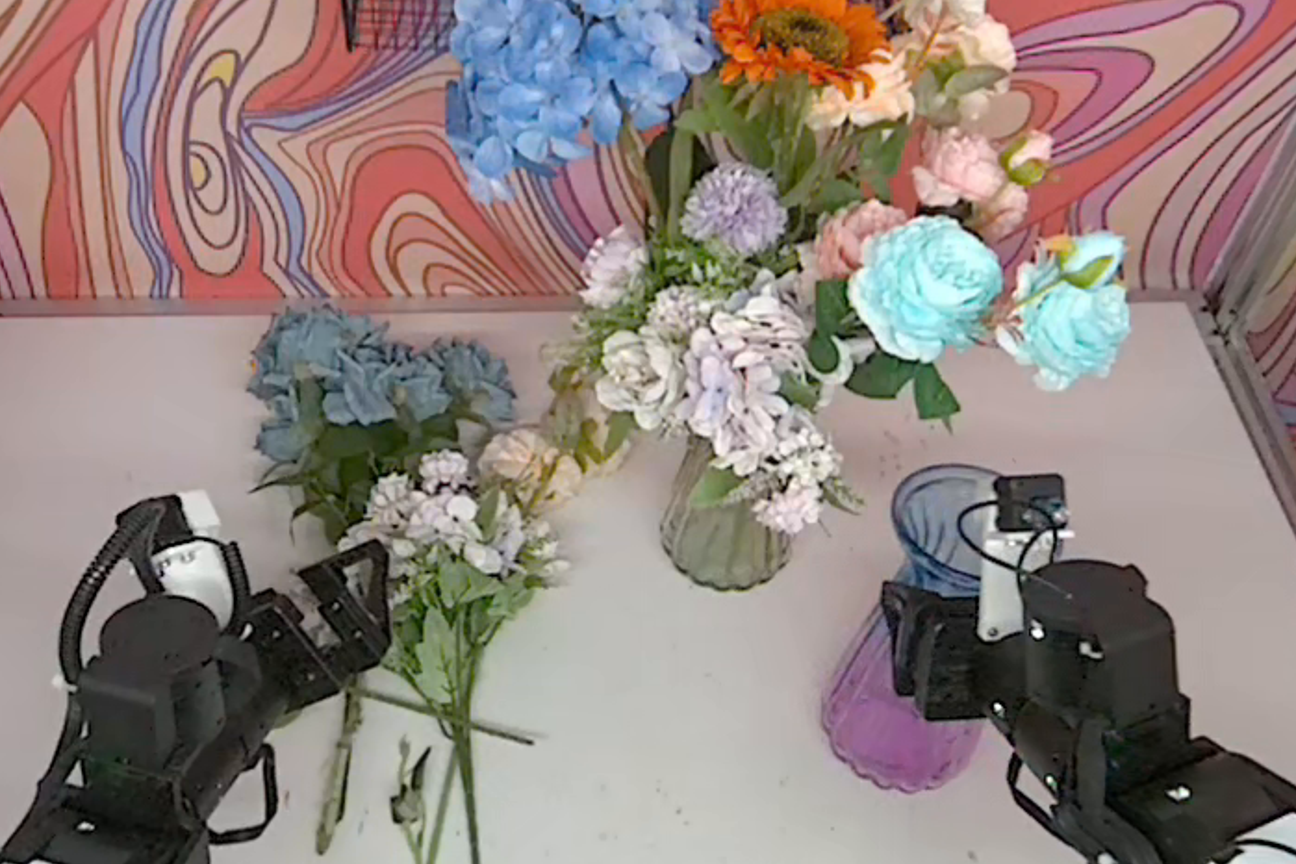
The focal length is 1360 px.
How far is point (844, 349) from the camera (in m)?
0.807
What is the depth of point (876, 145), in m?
0.834
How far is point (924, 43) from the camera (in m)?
0.823
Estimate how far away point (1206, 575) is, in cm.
106.1
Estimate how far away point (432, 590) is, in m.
0.955
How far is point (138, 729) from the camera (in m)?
0.631
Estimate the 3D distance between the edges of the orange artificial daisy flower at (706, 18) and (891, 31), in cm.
11.4
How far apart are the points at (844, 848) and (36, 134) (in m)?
0.850
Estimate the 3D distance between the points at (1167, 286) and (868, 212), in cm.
65.3
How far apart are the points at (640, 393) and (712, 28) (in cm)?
21.3
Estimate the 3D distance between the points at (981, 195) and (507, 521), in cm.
38.8
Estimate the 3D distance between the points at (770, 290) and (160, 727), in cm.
41.7
